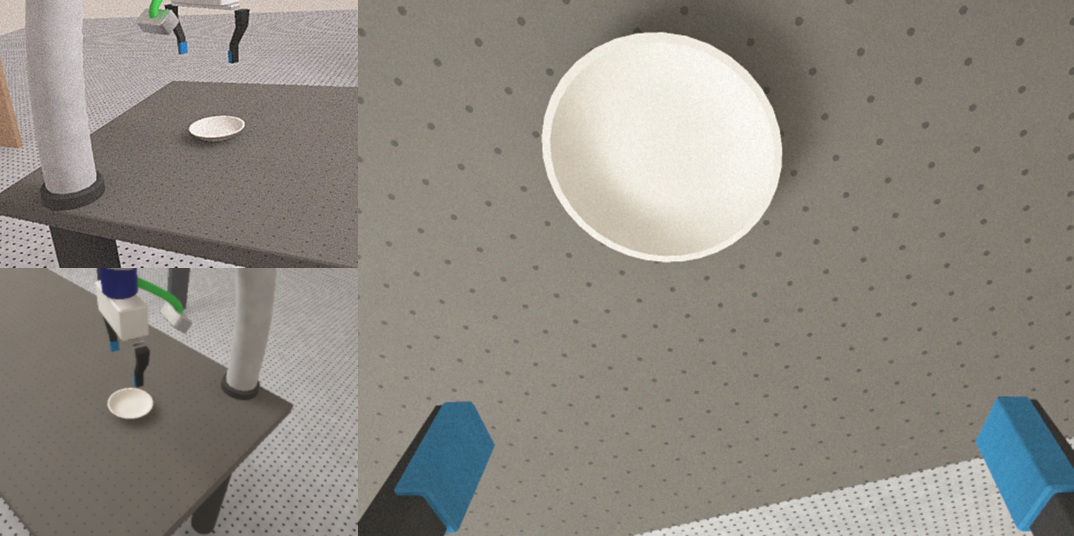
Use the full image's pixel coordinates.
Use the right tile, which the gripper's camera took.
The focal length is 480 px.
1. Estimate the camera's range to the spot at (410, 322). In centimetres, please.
25.6
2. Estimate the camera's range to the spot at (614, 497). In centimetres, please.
35.1
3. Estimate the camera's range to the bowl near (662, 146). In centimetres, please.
19.9
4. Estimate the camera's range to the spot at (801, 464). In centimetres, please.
33.1
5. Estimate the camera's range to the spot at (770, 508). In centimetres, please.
155.0
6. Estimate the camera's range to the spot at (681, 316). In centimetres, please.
25.5
